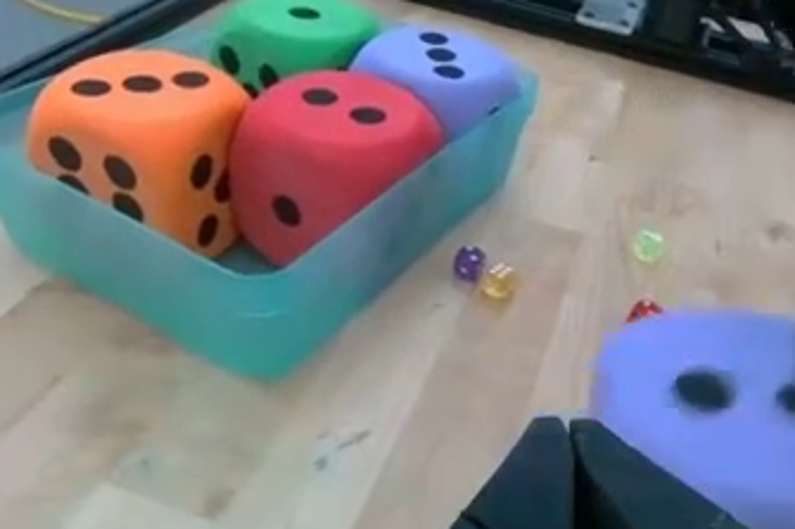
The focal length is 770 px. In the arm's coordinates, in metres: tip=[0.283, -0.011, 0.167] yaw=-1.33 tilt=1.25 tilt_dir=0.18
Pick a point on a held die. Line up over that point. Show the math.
Held die: pixel (762, 435)
Where the gripper would land: below the picture
Gap right in the picture ≈ 0.071 m
Gap up in the picture ≈ 0.064 m
Picture right, in the arm's axes = (cos(yaw), sin(yaw)) = (cos(-1.33), sin(-1.33)) = (0.238, -0.971)
Picture up, in the arm's axes = (-sin(yaw), cos(yaw)) = (0.971, 0.238)
Move = gap right × picture right + gap up × picture up = 0.071 × (0.238, -0.971) + 0.064 × (0.971, 0.238) = (0.079, -0.054) m
Goal = tip + move = (0.283, -0.011) + (0.079, -0.054) = (0.362, -0.065) m
Distance to move = √(0.079² + (-0.054)²) = 0.096 m
Lined up before moving (within 0.02 m)? 0.096 ≥ 0.02, so no
